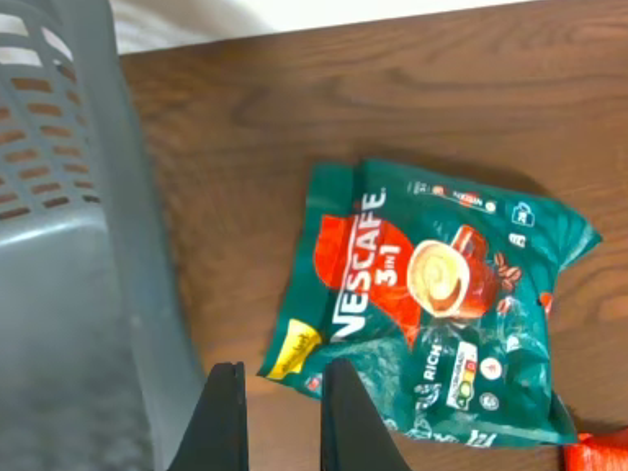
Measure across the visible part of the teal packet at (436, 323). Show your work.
True size ≈ 19.8 cm
Endpoints: (410, 435), (470, 182)
Size in the image = √((470 - 410)² + (435 - 182)²) = 260 px
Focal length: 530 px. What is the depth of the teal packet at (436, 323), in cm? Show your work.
Depth = focal length · true size / size in the image = 530 · 19.8 / 260 = 40.4 cm
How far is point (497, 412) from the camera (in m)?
0.361
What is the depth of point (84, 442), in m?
0.372
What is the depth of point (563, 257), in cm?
41.5
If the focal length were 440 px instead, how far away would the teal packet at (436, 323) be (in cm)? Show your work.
Depth = focal length · true size / size in the image = 440 · 19.8 / 260 = 33.5 cm
